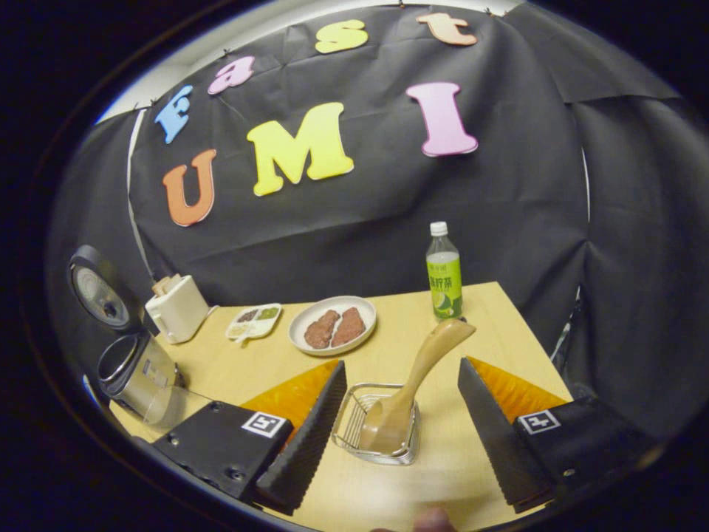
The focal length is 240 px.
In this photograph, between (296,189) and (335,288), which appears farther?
(335,288)

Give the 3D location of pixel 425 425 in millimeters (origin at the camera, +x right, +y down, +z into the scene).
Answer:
(79, 235, 230)

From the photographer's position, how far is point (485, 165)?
534mm

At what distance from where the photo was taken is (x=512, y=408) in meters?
0.065

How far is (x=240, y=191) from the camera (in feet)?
2.337

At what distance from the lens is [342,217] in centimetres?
68.8

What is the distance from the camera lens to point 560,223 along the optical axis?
500 mm

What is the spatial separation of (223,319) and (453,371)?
2.235ft

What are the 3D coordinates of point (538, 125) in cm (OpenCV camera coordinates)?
(51.7, -49.6, 42.0)

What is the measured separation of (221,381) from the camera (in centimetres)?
39.5

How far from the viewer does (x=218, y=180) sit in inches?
27.80

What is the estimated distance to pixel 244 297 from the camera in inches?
33.16

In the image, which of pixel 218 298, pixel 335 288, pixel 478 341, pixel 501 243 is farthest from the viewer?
pixel 218 298

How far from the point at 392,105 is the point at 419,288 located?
2.156ft

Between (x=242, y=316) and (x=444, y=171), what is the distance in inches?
29.37

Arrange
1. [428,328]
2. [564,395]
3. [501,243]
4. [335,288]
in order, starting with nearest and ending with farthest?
[564,395] < [428,328] < [501,243] < [335,288]

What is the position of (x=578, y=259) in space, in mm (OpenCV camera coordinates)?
(715, -30, 507)

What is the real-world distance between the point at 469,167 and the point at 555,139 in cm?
32.9

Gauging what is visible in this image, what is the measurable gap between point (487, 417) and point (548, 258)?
71.8cm

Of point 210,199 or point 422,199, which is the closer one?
point 422,199

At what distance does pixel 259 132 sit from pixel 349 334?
0.763 m

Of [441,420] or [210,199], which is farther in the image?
[210,199]

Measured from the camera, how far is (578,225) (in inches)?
18.65
